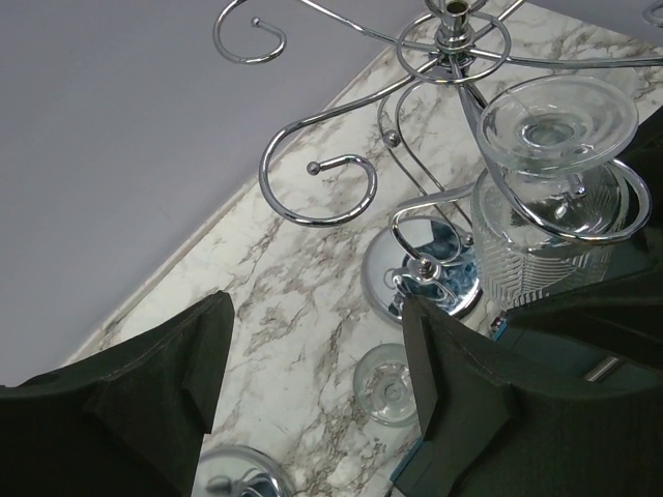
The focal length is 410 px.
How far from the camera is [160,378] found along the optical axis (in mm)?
88

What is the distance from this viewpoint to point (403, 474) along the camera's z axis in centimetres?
37.4

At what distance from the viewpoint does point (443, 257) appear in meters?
0.481

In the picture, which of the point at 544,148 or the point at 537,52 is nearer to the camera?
the point at 544,148

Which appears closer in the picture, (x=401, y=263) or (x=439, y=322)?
(x=439, y=322)

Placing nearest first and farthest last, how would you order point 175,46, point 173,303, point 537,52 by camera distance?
point 175,46 → point 173,303 → point 537,52

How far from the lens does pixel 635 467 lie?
0.131 ft

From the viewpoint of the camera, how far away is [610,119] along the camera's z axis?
0.150 m

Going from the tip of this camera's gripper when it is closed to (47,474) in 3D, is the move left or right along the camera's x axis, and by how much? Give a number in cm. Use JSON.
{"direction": "left", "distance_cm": 3.5}

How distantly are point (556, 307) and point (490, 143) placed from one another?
0.091 meters

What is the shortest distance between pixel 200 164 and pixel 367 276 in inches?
10.15

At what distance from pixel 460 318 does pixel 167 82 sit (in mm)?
407

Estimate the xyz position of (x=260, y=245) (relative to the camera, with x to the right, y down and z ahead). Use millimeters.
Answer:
(-100, -10, 548)

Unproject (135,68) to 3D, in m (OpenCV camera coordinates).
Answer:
(-0.194, -0.179, 0.390)

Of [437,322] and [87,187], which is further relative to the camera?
[87,187]

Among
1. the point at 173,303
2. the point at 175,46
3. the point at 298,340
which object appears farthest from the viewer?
the point at 173,303

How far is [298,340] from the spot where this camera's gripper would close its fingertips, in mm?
349

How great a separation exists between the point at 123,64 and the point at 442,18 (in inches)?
12.60

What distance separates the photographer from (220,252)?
1.817 ft

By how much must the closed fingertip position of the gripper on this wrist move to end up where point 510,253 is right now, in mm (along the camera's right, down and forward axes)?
(90, -19, 42)

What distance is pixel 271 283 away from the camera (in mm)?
522

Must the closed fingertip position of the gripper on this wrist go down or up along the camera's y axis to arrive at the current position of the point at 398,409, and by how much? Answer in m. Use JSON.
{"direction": "down", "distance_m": 0.149}

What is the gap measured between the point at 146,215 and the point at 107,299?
0.128 meters

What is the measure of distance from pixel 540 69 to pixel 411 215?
31.5 cm

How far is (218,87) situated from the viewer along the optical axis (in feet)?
1.559

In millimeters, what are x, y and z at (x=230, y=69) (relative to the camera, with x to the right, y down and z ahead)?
(-123, -217, 476)

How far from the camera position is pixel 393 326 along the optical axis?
476 millimetres
